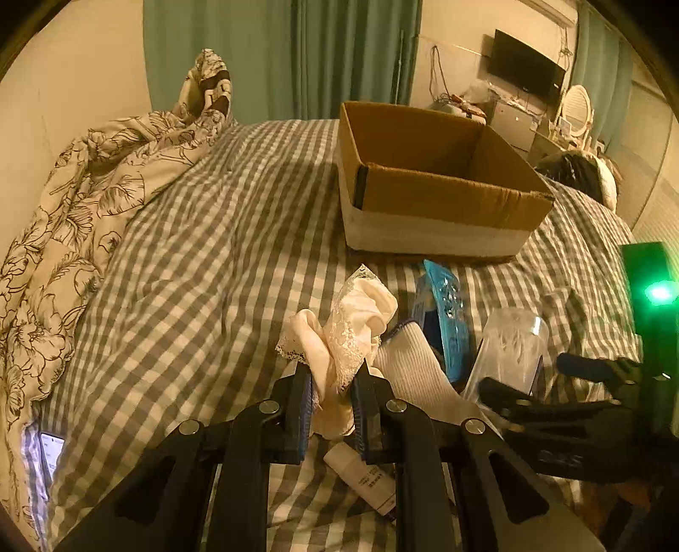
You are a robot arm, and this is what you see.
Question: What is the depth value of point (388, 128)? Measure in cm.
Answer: 29.9

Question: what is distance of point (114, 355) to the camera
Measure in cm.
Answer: 13.7

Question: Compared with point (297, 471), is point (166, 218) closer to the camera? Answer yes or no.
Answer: no

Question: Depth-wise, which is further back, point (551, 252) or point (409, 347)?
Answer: point (551, 252)

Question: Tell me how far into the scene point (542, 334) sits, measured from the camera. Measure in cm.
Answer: 15.8

